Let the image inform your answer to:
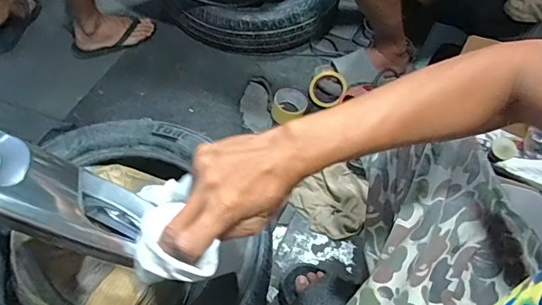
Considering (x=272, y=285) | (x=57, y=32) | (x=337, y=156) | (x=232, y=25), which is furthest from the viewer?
(x=57, y=32)

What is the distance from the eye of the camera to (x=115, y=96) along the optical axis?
46.19 inches

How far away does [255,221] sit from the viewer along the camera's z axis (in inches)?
15.72

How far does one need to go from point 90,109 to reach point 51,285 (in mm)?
620

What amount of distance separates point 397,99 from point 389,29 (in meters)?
0.723

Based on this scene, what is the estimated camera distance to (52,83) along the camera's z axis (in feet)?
3.914

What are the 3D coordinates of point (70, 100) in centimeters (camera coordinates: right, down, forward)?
(-51.5, -13.3, 116.7)

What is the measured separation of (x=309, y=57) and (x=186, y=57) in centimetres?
35.1

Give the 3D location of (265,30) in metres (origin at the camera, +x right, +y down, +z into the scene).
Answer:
(-0.016, -0.329, 1.231)

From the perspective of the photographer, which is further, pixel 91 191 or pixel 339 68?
pixel 339 68

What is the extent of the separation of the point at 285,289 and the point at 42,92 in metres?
0.805

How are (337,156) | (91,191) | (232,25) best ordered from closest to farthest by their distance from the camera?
(337,156)
(91,191)
(232,25)

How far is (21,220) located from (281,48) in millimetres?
1041

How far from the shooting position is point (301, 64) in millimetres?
1278

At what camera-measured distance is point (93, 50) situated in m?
1.273

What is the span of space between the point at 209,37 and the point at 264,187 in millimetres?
978

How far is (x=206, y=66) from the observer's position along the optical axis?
1.264 m

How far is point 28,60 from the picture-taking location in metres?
1.269

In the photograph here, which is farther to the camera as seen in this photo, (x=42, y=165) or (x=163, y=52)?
(x=163, y=52)

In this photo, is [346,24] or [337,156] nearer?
[337,156]

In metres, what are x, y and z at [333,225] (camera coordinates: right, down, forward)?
(0.129, 0.150, 0.942)

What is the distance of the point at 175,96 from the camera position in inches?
46.71

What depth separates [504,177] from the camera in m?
0.885
